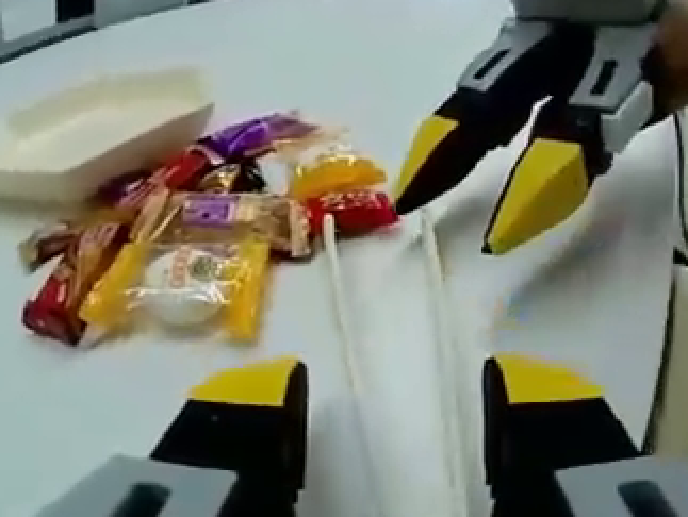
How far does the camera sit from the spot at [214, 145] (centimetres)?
26.5

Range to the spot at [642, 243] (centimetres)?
18.3

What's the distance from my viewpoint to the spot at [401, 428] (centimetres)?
13.2

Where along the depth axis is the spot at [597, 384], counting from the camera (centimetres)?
13.2

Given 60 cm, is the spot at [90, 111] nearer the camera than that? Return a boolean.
true

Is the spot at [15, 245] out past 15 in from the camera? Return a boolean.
false

